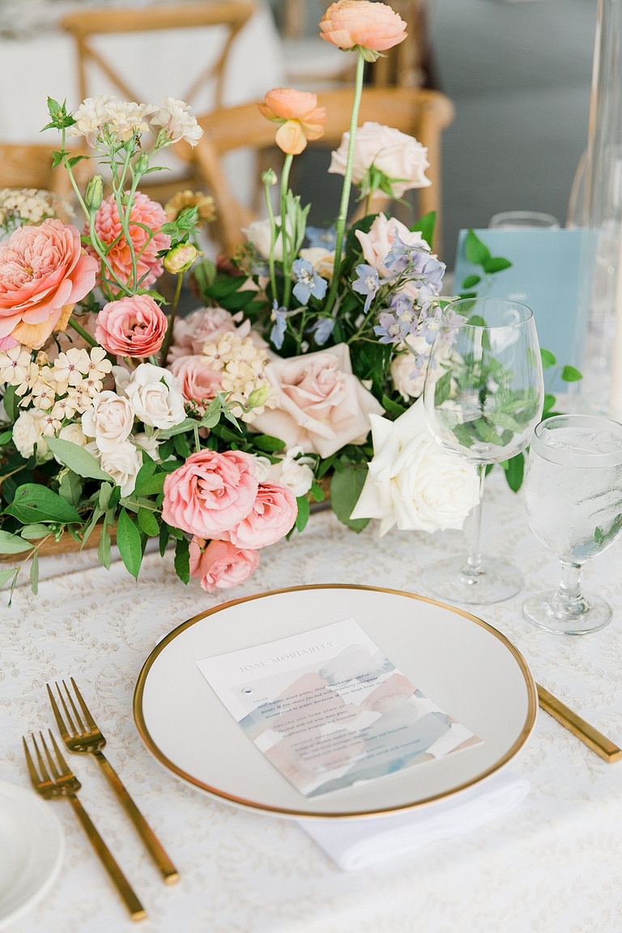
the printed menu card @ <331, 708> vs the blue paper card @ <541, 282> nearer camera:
The printed menu card
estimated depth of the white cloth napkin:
0.840 metres
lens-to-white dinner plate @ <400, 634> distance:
1.007 metres
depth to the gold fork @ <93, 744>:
0.923 metres
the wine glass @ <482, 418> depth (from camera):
1.034 metres
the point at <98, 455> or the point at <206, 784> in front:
The point at <206, 784>
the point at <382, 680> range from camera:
0.959 metres
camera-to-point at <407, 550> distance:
1.162 metres
